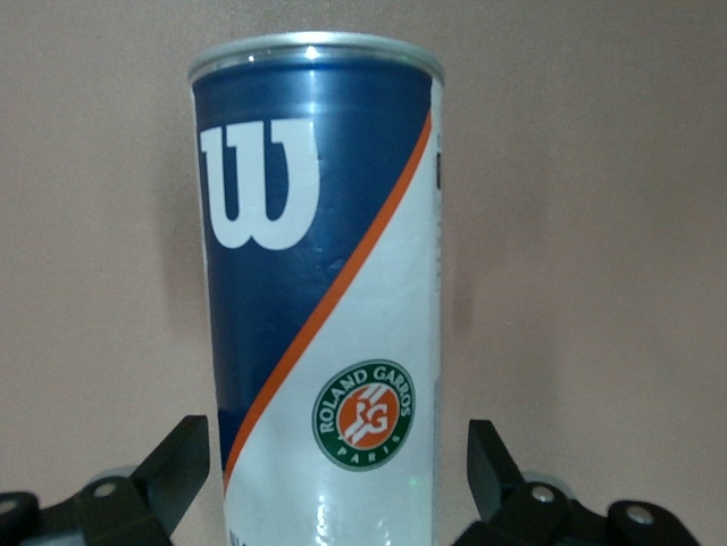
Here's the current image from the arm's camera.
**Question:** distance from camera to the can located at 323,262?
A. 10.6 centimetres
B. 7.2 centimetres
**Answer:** A. 10.6 centimetres

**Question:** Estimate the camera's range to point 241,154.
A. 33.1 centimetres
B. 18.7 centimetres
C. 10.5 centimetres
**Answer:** C. 10.5 centimetres

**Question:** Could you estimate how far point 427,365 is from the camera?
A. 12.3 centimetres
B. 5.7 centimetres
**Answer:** A. 12.3 centimetres

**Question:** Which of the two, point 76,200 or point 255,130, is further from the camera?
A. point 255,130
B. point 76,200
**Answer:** B. point 76,200

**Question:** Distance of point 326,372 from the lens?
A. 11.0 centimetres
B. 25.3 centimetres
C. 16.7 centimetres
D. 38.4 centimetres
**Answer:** A. 11.0 centimetres

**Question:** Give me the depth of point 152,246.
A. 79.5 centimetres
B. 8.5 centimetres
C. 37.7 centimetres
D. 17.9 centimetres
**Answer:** D. 17.9 centimetres

